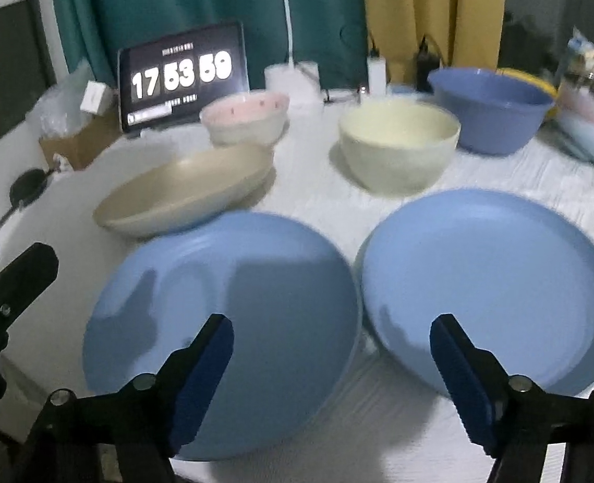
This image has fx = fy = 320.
Does the spot at pixel (524, 98) sit beyond the 50cm mark from the camera? Return JSON.
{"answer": false}
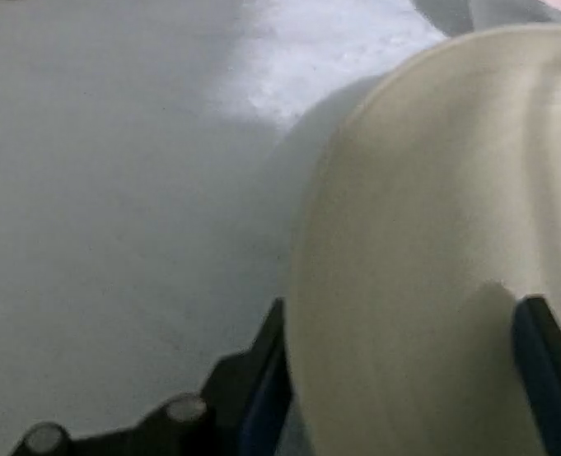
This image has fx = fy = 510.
Does the spot at pixel (114, 398) sit beyond the 5.4cm mark from the camera? Return JSON.
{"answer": true}
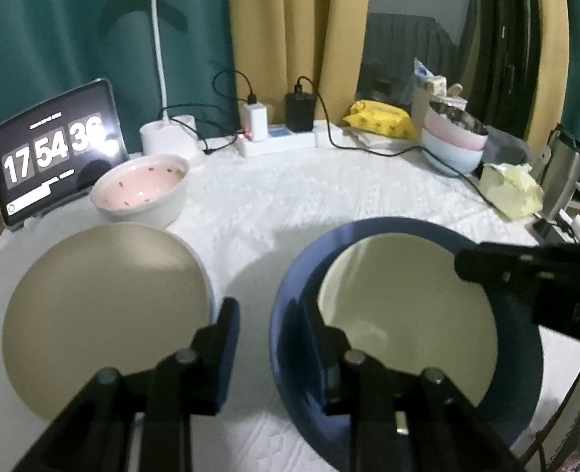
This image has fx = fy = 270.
Does the spot at pixel (344, 395) sit beyond the 5cm mark from the camera? Return JSON.
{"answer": true}
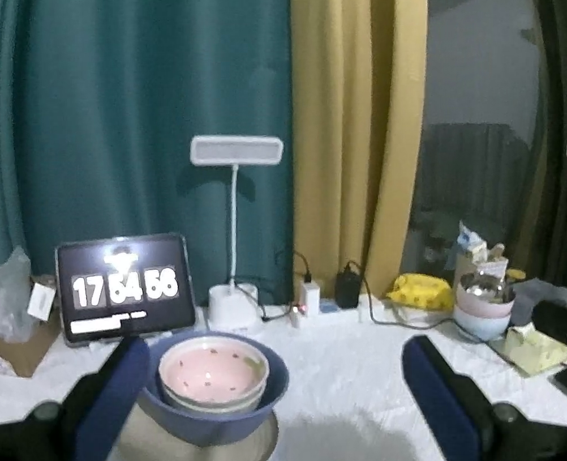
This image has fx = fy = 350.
Does the spot at pixel (483, 215) sit beyond the 170cm mark from the camera? Return JSON.
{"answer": false}
